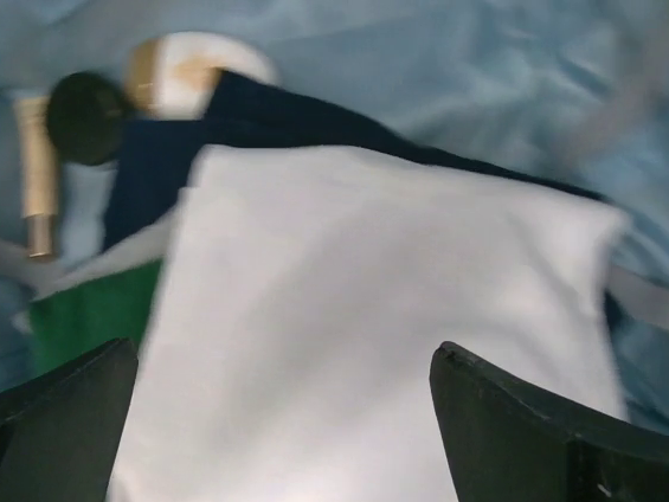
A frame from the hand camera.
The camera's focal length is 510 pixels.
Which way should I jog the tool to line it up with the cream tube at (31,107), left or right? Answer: left
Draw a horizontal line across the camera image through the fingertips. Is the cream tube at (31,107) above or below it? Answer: above
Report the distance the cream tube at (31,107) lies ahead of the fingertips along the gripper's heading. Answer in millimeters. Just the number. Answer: 263
